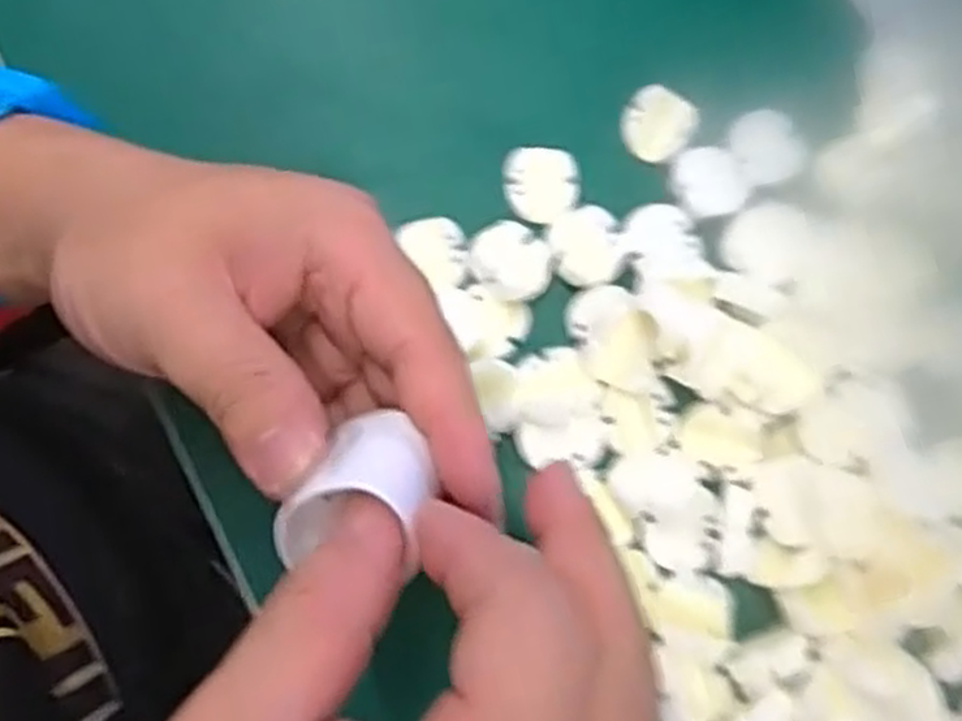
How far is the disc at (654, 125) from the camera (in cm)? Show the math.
Opposite edges: (659, 84), (659, 165)
Physical span ~ 3.0 cm
Span in pixels = 165 - 84 = 81 px
Focal length ~ 970 px
Distance = focal length * physical span / span in pixels = 970 * 3.0 / 81 = 35.9 cm
